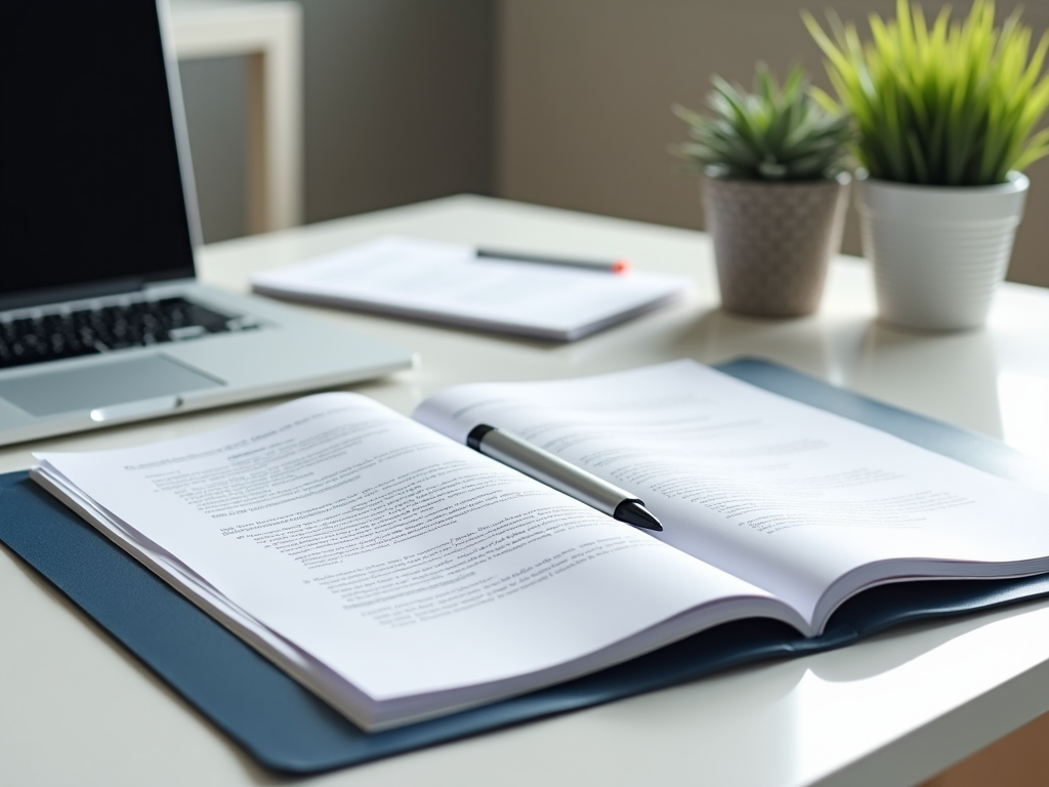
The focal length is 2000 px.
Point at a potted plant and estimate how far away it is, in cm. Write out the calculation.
Pixel: (769, 190)
Edge pixels: (758, 64), (782, 316)
Span in the image = sqrt((782 - 758)^2 + (316 - 64)^2) = 253 px
Actual span ≈ 15.7 cm
Distance = focal length * actual span / span in the image = 2000 * 15.7 / 253 = 124.1 cm
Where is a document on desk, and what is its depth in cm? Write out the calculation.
Pixel: (472, 290)
Edge pixels: (258, 274), (680, 296)
Span in the image = sqrt((680 - 258)^2 + (296 - 274)^2) = 423 px
Actual span ≈ 27.2 cm
Distance = focal length * actual span / span in the image = 2000 * 27.2 / 423 = 128.6 cm
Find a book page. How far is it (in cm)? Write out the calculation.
Pixel: (394, 545)
Edge pixels: (43, 467), (798, 619)
Span in the image = sqrt((798 - 43)^2 + (619 - 467)^2) = 770 px
Actual span ≈ 34.1 cm
Distance = focal length * actual span / span in the image = 2000 * 34.1 / 770 = 88.6 cm
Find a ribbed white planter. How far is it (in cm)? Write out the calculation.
Pixel: (937, 248)
Edge pixels: (875, 281), (1025, 195)
Span in the image = sqrt((1025 - 875)^2 + (281 - 195)^2) = 173 px
Actual span ≈ 10.6 cm
Distance = focal length * actual span / span in the image = 2000 * 10.6 / 173 = 122.5 cm
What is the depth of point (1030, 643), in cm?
86.3
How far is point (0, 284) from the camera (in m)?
1.15
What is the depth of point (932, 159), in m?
1.21
